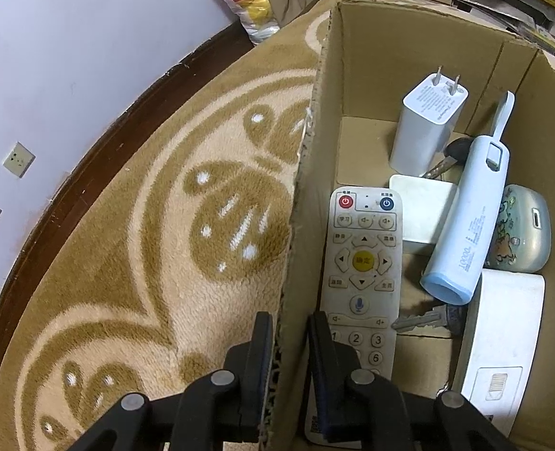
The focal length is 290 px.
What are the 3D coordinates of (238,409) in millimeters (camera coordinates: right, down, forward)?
(-11, 48, 66)

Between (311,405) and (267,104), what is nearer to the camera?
(311,405)

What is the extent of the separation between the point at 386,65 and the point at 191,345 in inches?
9.13

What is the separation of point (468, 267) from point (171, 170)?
0.802 feet

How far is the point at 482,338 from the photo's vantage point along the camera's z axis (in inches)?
4.69

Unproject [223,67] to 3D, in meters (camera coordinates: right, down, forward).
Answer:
(-0.229, -0.665, 1.096)

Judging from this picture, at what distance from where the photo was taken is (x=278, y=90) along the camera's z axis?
278 millimetres

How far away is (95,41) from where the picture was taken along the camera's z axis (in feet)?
2.13

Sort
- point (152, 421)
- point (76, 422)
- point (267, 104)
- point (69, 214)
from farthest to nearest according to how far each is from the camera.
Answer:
point (69, 214) → point (267, 104) → point (76, 422) → point (152, 421)

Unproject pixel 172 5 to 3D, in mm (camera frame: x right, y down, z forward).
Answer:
(-374, -776, 768)

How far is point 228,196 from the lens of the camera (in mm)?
230

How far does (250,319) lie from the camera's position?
182mm

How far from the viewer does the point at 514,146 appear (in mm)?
158

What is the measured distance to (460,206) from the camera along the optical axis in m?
0.14

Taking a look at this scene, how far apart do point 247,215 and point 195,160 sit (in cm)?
8.2

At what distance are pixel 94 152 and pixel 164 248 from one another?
88.2 cm

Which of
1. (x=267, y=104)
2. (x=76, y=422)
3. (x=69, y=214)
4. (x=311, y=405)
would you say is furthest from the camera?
(x=69, y=214)

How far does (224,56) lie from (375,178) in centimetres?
114.4

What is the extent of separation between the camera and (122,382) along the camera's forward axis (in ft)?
0.58

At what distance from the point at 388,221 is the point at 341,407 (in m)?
0.11

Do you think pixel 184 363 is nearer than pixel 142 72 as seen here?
Yes

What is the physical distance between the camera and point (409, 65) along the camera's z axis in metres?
0.16

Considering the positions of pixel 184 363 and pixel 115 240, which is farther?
pixel 115 240
